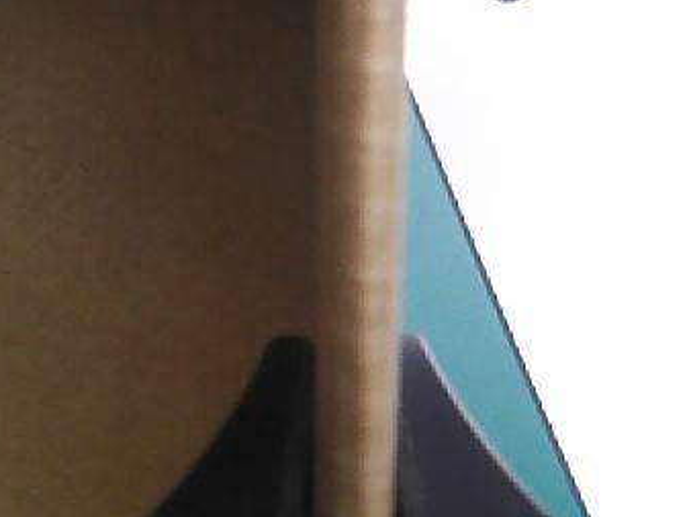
As seen in the photo, which lies farther from the camera: the spot at column 499, row 381 or the spot at column 454, row 421?
spot at column 499, row 381

Which would the camera see as farther away: the spot at column 236, row 458 or the spot at column 589, row 397?
spot at column 589, row 397

Is the spot at column 426, row 299 nearer the camera than the spot at column 223, row 448, or is it the reverse?
spot at column 223, row 448

how far away is the spot at column 503, row 41 from the camera in this shot
In centimetres, please. Just the number.
40.5

need distance the spot at column 236, row 458 to the spot at column 454, row 421
In centimetres, please. Just the number.
2.2

